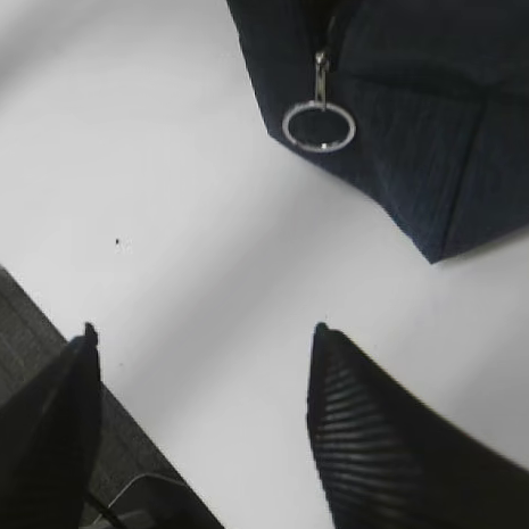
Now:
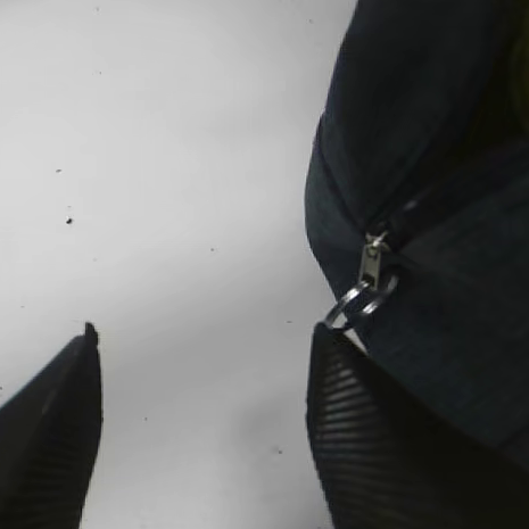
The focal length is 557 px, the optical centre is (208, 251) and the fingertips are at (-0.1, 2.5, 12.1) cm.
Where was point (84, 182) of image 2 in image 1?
[121, 211]
